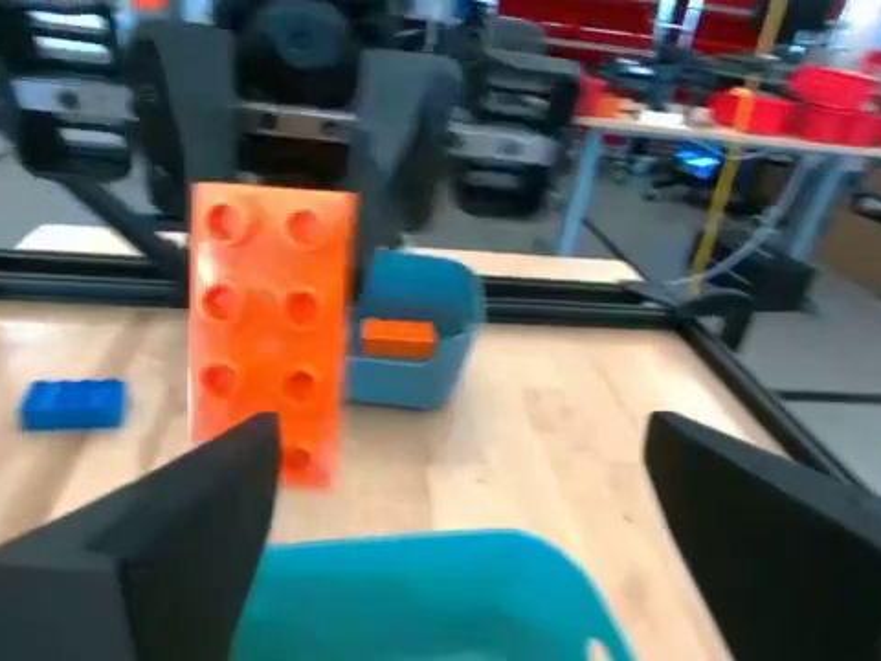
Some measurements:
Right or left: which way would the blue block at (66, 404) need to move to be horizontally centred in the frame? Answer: right
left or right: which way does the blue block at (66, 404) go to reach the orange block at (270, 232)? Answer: right
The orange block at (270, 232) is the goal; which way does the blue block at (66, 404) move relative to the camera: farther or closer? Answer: closer
